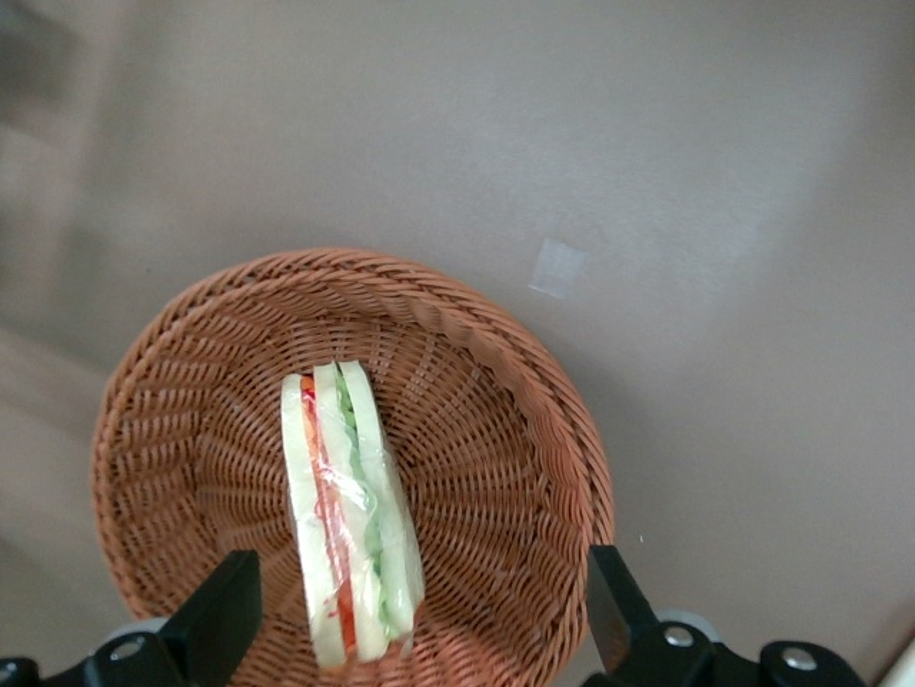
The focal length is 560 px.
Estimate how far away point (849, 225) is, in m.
0.308
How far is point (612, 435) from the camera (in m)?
0.340
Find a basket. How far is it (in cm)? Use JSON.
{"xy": [502, 430], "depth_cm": 33.3}
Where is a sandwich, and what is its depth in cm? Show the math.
Pixel: (349, 514)
Edge pixels: (330, 362), (374, 658)
Apparent size = sqrt((374 - 330)**2 + (658 - 362)**2) = 299 px
Real size ~ 15.1 cm
Distance = focal length * real size / apparent size = 560 * 15.1 / 299 = 28.3 cm
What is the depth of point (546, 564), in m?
0.324
